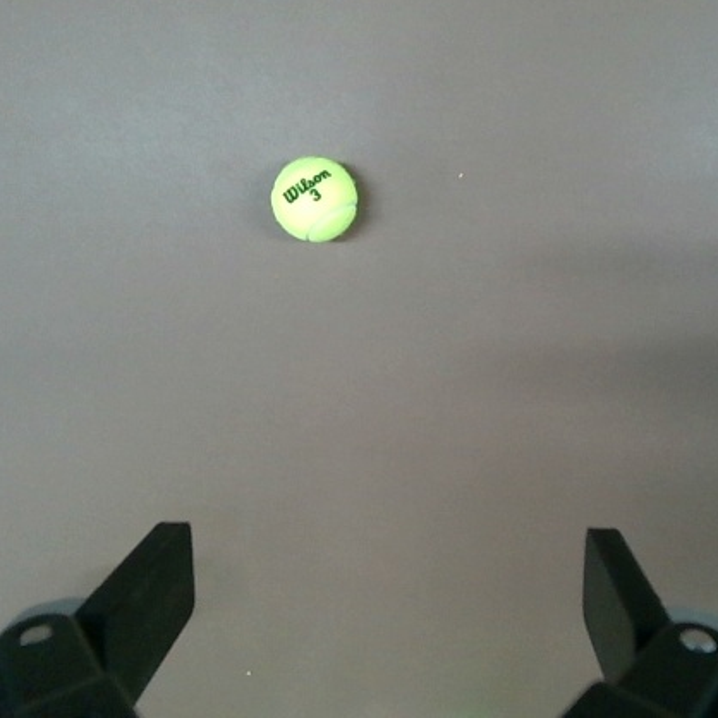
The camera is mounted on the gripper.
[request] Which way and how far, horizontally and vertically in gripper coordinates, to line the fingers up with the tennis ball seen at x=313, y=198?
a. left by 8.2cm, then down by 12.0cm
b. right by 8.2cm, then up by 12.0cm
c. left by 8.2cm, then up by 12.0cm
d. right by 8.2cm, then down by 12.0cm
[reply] c
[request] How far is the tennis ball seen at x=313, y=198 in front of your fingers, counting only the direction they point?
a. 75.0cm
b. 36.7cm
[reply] b
